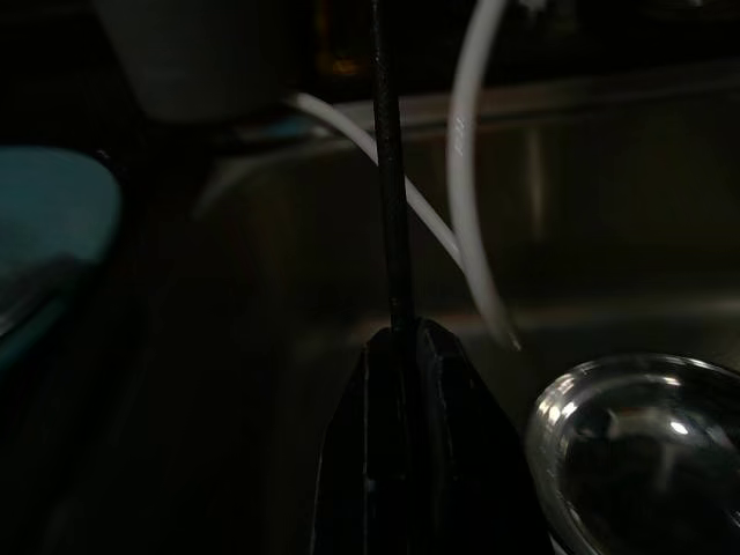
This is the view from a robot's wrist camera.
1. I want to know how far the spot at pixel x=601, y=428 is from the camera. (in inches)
12.6 inches.
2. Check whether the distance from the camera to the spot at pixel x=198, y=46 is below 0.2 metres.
No
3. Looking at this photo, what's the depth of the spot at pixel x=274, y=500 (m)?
Approximately 0.302 metres.
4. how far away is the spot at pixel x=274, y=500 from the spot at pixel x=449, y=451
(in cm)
Looks like 27.7 centimetres.
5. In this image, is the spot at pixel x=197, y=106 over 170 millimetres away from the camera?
Yes
